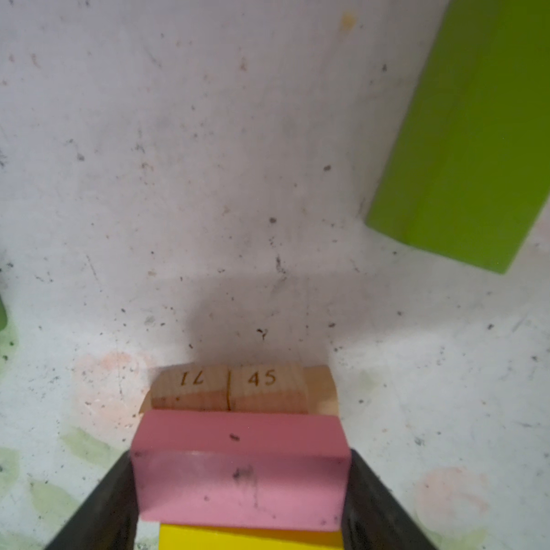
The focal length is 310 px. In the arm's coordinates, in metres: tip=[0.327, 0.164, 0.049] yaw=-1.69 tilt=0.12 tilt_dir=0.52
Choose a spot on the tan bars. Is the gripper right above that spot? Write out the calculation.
Tan bars: at (230, 387)
Where the gripper would land: (236, 468)
Gap right in the picture ≈ -0.003 m
Gap up in the picture ≈ 0.018 m
Picture right, in the arm's axes = (cos(yaw), sin(yaw)) = (cos(-1.69), sin(-1.69)) = (-0.119, -0.993)
Picture up, in the arm's axes = (-sin(yaw), cos(yaw)) = (0.993, -0.119)
Move = gap right * picture right + gap up * picture up = -0.003 * (-0.119, -0.993) + 0.018 * (0.993, -0.119) = (0.018, 0.001) m
New position = tip + move = (0.327, 0.164) + (0.018, 0.001) = (0.345, 0.165) m
Length of the move = sqrt(0.018^2 + 0.001^2) = 0.018 m
Lined up (within 0.02 m)? 0.018 < 0.02, so yes
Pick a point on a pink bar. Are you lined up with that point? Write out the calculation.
Pink bar: at (239, 442)
Where the gripper would land: (236, 468)
Gap right in the picture ≈ 0.001 m
Gap up in the picture ≈ 0.014 m
Picture right, in the arm's axes = (cos(yaw), sin(yaw)) = (cos(-1.69), sin(-1.69)) = (-0.119, -0.993)
Picture up, in the arm's axes = (-sin(yaw), cos(yaw)) = (0.993, -0.119)
Move = gap right * picture right + gap up * picture up = 0.001 * (-0.119, -0.993) + 0.014 * (0.993, -0.119) = (0.014, -0.003) m
New position = tip + move = (0.327, 0.164) + (0.014, -0.003) = (0.341, 0.161) m
Length of the move = sqrt(0.014^2 + (-0.003)^2) = 0.014 m
Lined up (within 0.02 m)? 0.014 < 0.02, so yes
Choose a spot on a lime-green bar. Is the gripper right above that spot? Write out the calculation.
Lime-green bar: at (498, 129)
Where the gripper would land: (236, 468)
Gap right in the picture ≈ 0.058 m
Gap up in the picture ≈ 0.088 m
Picture right, in the arm's axes = (cos(yaw), sin(yaw)) = (cos(-1.69), sin(-1.69)) = (-0.119, -0.993)
Picture up, in the arm's axes = (-sin(yaw), cos(yaw)) = (0.993, -0.119)
Move = gap right * picture right + gap up * picture up = 0.058 * (-0.119, -0.993) + 0.088 * (0.993, -0.119) = (0.080, -0.068) m
New position = tip + move = (0.327, 0.164) + (0.080, -0.068) = (0.407, 0.096) m
Length of the move = sqrt(0.080^2 + (-0.068)^2) = 0.105 m
Lined up (within 0.02 m)? 0.105 >= 0.02, so no
